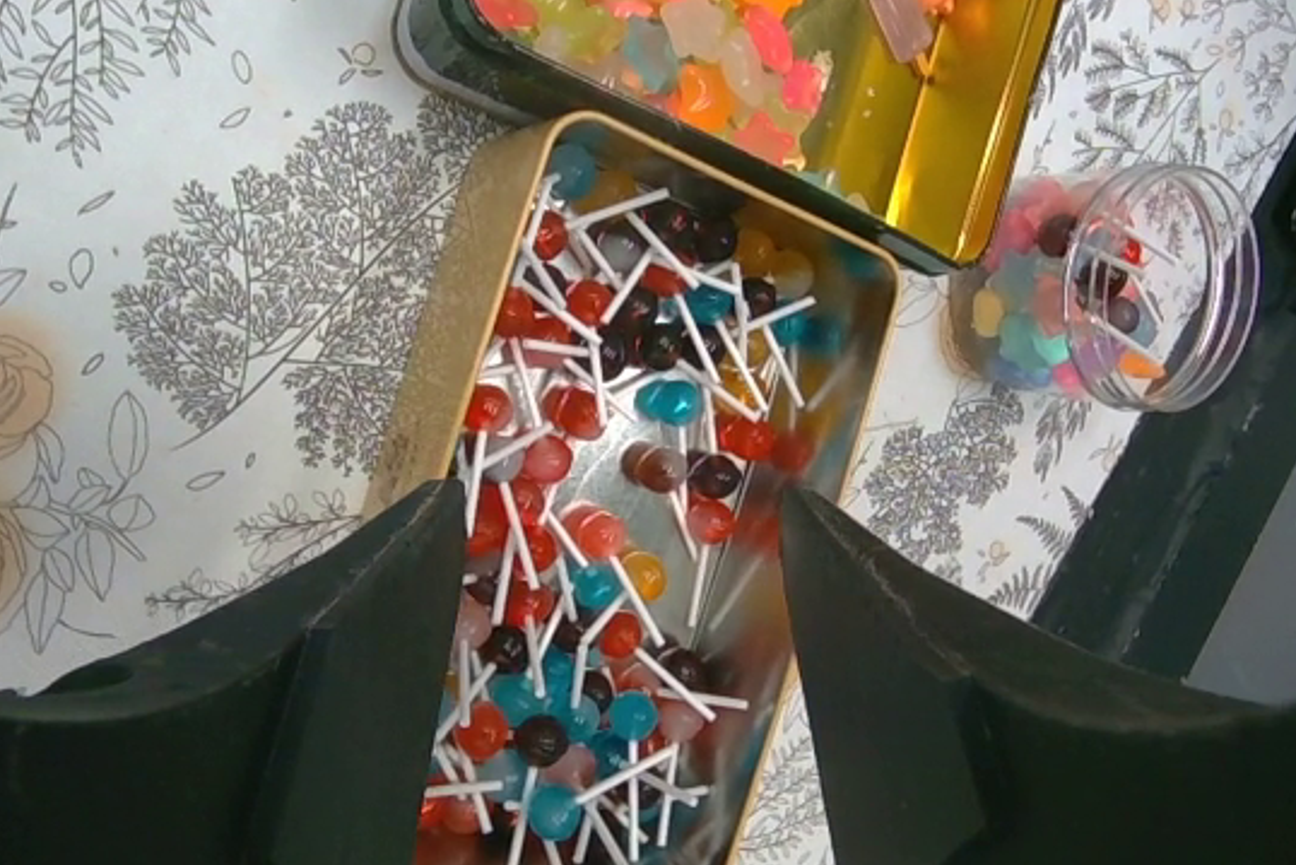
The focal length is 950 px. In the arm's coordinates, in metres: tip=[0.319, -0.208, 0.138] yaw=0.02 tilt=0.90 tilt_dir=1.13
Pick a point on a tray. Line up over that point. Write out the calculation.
Tray: pixel (740, 637)
Going straight down, the gripper lands at: (474, 446)
Error right in the image: about 0.091 m
Error up in the image: about -0.068 m
Image right, in the arm's axes = (cos(yaw), sin(yaw)) = (cos(0.02), sin(0.02)) = (1.000, 0.020)
Image up, in the arm's axes = (-sin(yaw), cos(yaw)) = (-0.020, 1.000)
Move = error right * image right + error up * image up = 0.091 * (1.000, 0.020) + (-0.068) * (-0.020, 1.000) = (0.092, -0.066) m
Target = tip + move = (0.319, -0.208) + (0.092, -0.066) = (0.411, -0.274) m
Distance to move = sqrt(0.092^2 + (-0.066)^2) = 0.113 m
Already lined up (within 0.02 m)? 0.113 >= 0.02, so no
